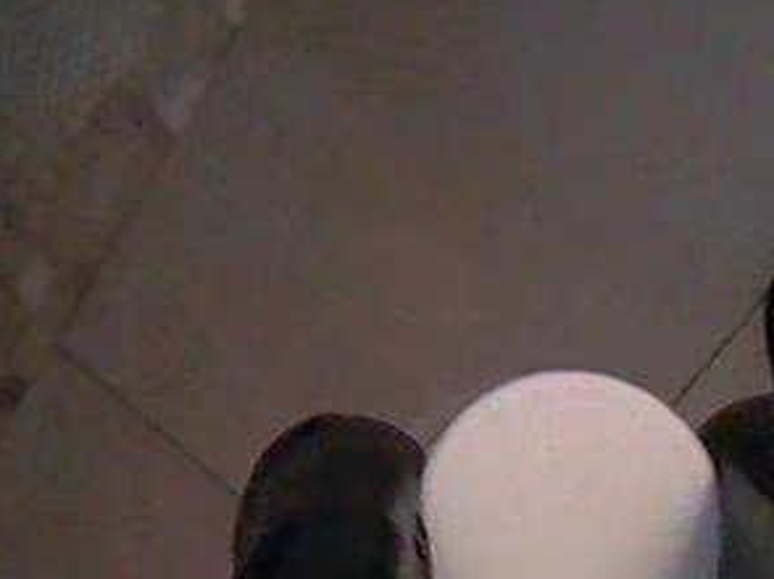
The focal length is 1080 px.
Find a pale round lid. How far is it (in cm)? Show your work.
Position in the image: (569, 501)
Opposite edges: (431, 553), (717, 508)
Size in the image = √((717 - 431)² + (553 - 508)²) = 290 px
Physical size ≈ 2.5 cm
Distance from the camera = focal length × physical size / size in the image = 1080 × 2.5 / 290 = 9.3 cm
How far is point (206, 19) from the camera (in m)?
0.664
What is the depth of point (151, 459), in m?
0.753
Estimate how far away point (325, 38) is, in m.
0.646
